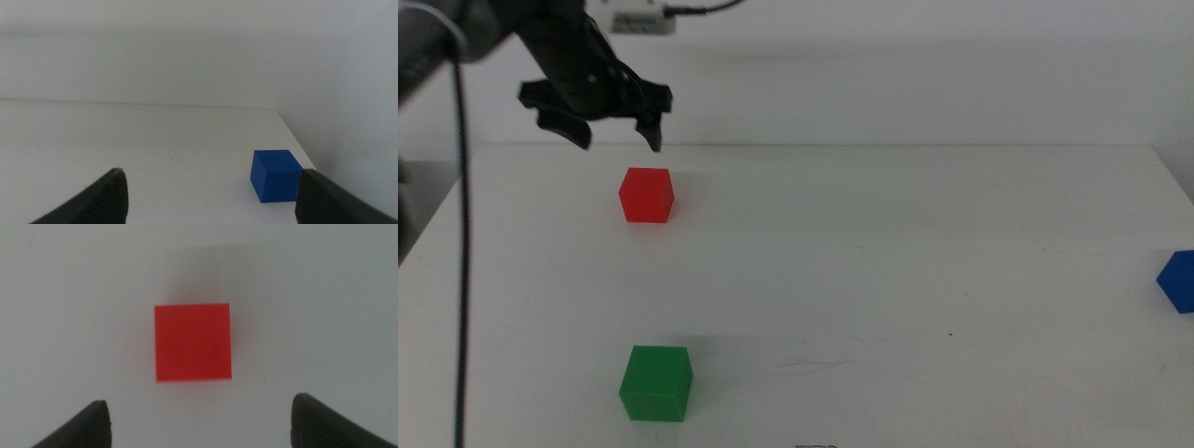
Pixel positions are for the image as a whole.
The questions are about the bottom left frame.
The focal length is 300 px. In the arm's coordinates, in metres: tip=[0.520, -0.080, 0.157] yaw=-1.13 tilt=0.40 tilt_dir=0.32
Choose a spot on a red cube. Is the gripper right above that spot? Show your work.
Red cube: pixel (193, 342)
Spot straight below the gripper: (191, 385)
Error right in the picture ≈ 0.000 m
Error up in the picture ≈ 0.034 m
Picture right, in the arm's axes = (cos(yaw), sin(yaw)) = (cos(-1.13), sin(-1.13)) = (0.427, -0.904)
Picture up, in the arm's axes = (-sin(yaw), cos(yaw)) = (0.904, 0.427)
Move = error right × picture right + error up × picture up = 0.000 × (0.427, -0.904) + 0.034 × (0.904, 0.427) = (0.031, 0.015) m
Target = tip + move = (0.520, -0.080) + (0.031, 0.015) = (0.551, -0.065) m
Distance to move = √(0.031² + 0.015²) = 0.034 m
Lined up (within 0.02 m)? 0.034 ≥ 0.02, so no
